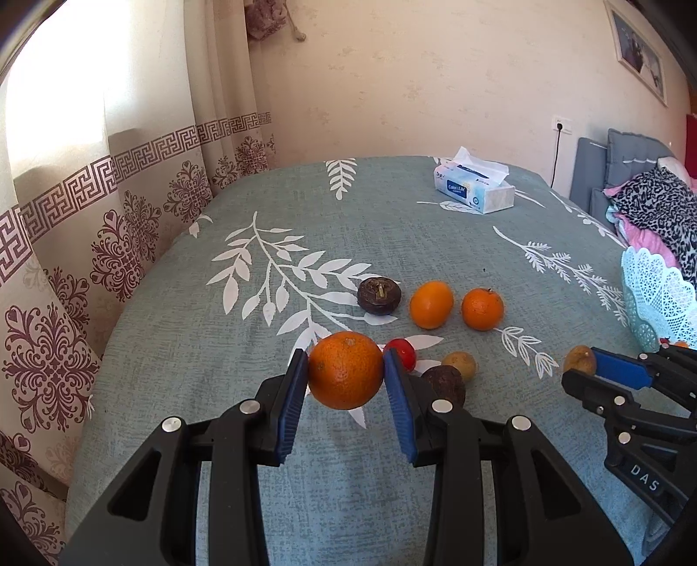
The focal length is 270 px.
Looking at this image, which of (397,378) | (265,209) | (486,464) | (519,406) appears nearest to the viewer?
(397,378)

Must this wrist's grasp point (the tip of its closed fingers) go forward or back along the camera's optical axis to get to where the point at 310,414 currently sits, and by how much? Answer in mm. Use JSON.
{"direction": "forward", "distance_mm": 39}

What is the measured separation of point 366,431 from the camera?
0.517 feet

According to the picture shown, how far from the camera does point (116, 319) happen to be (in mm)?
281

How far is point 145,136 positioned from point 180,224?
0.677 ft

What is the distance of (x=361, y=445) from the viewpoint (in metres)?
0.149

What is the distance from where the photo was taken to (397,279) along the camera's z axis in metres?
0.276

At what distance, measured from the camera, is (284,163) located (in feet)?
3.560

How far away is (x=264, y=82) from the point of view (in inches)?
32.87

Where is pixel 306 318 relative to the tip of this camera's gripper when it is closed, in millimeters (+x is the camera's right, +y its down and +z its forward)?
(-35, -7, 111)

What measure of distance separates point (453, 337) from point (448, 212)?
0.238m

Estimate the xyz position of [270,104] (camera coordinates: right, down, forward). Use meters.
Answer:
(-0.318, -0.771, 0.906)

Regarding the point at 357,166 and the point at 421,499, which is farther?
the point at 357,166

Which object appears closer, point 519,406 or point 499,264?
point 519,406

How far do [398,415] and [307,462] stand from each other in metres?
0.095

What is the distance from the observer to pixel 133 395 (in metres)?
0.155

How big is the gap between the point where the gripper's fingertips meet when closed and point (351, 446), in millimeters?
69

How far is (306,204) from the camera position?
0.429m

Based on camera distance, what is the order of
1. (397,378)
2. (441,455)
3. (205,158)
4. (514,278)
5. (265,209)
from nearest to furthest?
(441,455)
(397,378)
(514,278)
(265,209)
(205,158)

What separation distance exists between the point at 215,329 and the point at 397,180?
1.342ft

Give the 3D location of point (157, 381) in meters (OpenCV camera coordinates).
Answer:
(-0.158, 0.078, 0.174)

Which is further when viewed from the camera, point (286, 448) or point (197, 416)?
point (197, 416)

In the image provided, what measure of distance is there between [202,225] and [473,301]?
1.337ft

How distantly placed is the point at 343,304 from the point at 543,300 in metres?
0.216

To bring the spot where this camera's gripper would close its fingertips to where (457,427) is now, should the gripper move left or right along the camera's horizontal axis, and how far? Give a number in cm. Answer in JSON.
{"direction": "right", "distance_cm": 3.3}

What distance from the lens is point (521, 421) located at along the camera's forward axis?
0.063 m

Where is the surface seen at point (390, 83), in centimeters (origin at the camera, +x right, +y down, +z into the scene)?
(19.2, -86.6, 88.6)
